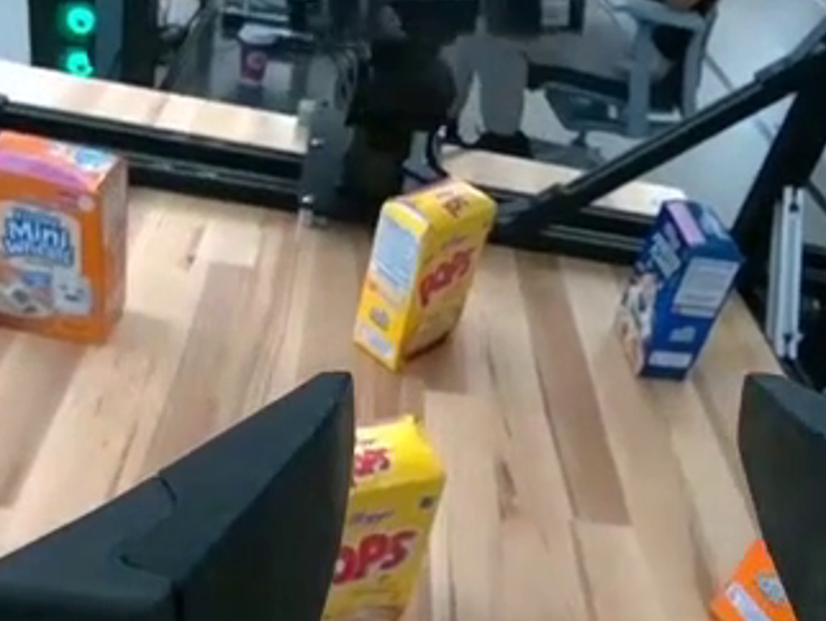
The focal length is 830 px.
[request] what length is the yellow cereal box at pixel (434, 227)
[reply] 13.6 centimetres
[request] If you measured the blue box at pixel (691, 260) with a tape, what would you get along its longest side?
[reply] 13.6 centimetres
